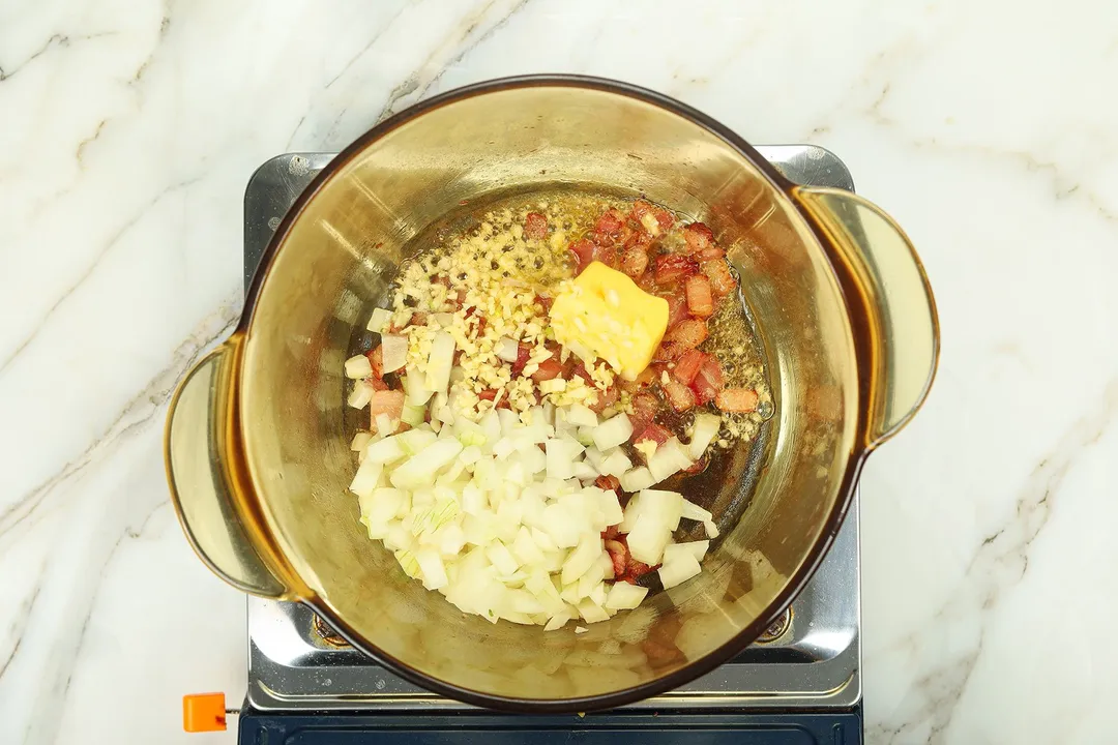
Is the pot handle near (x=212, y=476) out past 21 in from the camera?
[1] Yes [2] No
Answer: [2] No
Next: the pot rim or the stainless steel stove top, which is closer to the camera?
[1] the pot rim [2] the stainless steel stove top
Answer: [1] the pot rim
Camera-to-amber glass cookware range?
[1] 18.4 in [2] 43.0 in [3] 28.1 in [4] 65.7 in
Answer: [1] 18.4 in
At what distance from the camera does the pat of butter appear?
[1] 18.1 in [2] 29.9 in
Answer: [1] 18.1 in
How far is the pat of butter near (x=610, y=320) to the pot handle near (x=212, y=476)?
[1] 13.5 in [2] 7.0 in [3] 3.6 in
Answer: [2] 7.0 in
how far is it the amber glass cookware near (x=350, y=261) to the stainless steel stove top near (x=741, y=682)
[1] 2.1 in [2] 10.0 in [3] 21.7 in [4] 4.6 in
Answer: [2] 10.0 in
